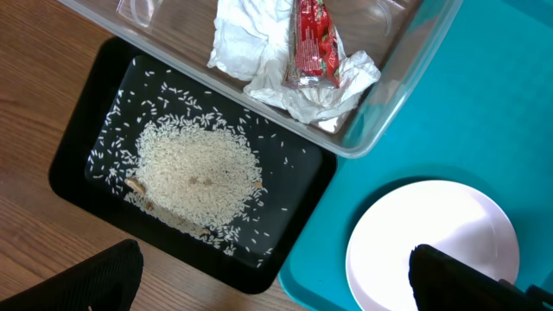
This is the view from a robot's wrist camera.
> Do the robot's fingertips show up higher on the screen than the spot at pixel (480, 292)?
Yes.
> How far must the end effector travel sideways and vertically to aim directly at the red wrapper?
Right by 35 millimeters, then up by 36 millimeters.
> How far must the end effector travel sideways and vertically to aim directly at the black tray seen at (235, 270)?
Left by 49 millimeters, then down by 195 millimeters.
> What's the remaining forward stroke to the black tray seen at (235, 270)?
Approximately 167 millimeters.
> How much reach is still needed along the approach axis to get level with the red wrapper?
Approximately 204 millimeters.
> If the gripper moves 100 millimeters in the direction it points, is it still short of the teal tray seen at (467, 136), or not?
Yes.
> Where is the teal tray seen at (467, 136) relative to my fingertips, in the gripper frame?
Right by 213 millimeters, then down by 45 millimeters, then forward by 219 millimeters.
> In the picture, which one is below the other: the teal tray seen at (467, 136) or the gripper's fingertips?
The gripper's fingertips.
